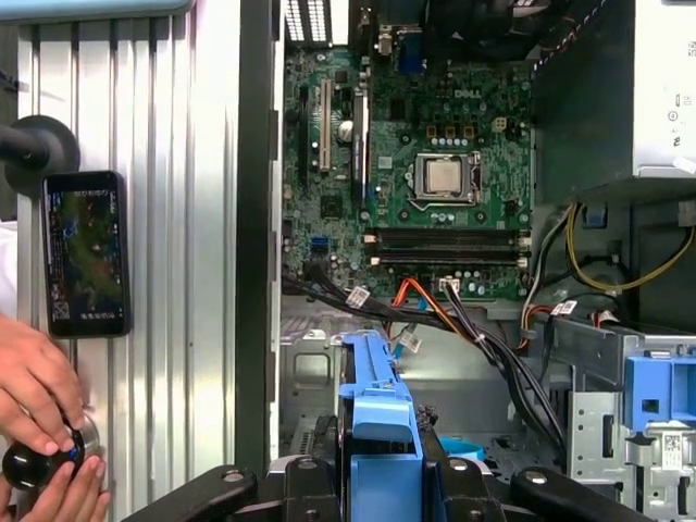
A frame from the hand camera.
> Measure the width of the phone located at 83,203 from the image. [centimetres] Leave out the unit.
8.0
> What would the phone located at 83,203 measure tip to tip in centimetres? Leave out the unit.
16.5
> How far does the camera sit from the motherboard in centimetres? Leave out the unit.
41.9
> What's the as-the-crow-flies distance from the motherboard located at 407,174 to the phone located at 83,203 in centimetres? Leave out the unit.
32.3
